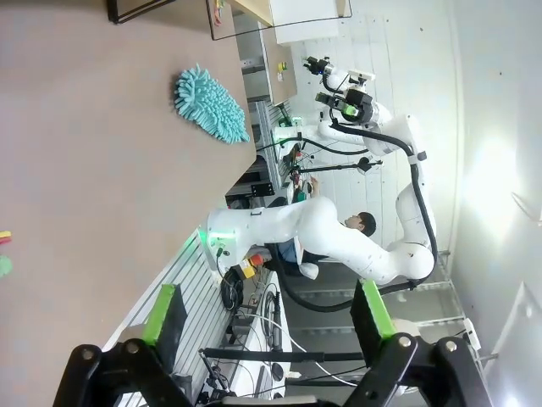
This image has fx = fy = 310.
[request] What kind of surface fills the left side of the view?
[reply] A plain, light brown tabletop
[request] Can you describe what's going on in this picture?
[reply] The view looks past a black gripper with green pads toward a light brown tabletop with a fluffy blue-green item on it. A white robot arm with black cables stands beside the table, and a dark-haired person is partly visible behind it. The room has white walls, and the picture appears turned on its side.
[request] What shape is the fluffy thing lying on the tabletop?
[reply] It is roughly an elongated rectangle with rounded, shaggy edges.
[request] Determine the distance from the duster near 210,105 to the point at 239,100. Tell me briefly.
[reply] Best guess: 30 centimetres.
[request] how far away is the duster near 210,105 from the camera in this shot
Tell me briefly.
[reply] 62 centimetres.
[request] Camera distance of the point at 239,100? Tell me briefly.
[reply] Roughly 89 centimetres.
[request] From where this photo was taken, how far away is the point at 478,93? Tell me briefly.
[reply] Maybe 250 centimetres.
